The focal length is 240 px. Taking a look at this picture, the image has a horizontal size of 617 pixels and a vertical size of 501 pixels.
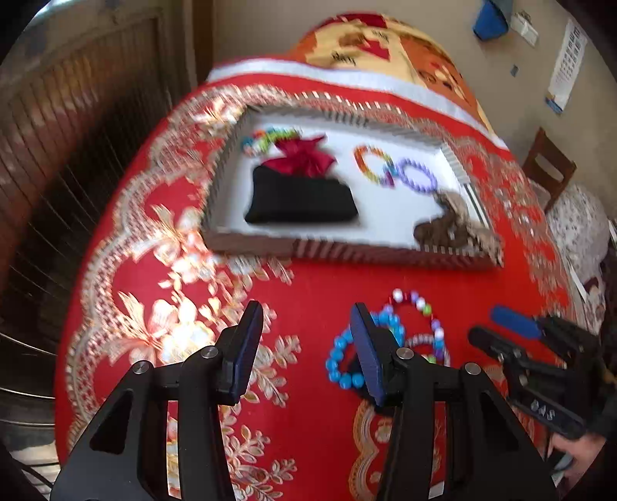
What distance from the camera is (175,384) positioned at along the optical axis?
64 mm

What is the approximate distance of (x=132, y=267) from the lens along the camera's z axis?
0.607 ft

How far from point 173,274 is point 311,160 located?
0.600ft

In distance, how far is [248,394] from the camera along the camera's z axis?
0.151 meters

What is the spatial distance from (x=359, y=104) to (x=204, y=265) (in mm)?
345

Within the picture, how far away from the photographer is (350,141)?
1.037ft

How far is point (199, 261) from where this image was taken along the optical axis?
200 millimetres

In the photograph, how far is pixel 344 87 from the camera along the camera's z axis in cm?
34.5

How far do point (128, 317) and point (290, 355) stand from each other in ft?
0.480

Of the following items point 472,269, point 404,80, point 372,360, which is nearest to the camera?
point 372,360

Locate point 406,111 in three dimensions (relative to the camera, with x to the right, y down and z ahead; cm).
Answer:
(18.0, -25.1, 34.4)

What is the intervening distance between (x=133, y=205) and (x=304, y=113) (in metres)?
0.257

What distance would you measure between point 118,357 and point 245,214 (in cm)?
17.8

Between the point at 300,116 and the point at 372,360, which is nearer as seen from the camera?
the point at 372,360

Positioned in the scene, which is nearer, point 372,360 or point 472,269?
point 372,360

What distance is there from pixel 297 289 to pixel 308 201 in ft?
0.256

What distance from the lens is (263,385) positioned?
157mm

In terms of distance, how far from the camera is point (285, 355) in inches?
6.73

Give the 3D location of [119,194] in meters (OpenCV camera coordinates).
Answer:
(-0.232, -0.073, 0.223)

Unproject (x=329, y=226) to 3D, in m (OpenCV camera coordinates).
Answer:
(0.024, -0.026, 0.234)

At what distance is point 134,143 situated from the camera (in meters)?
0.375

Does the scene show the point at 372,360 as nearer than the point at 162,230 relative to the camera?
Yes

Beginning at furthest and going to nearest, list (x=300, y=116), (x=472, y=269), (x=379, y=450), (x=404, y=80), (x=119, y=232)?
(x=404, y=80) → (x=300, y=116) → (x=472, y=269) → (x=119, y=232) → (x=379, y=450)
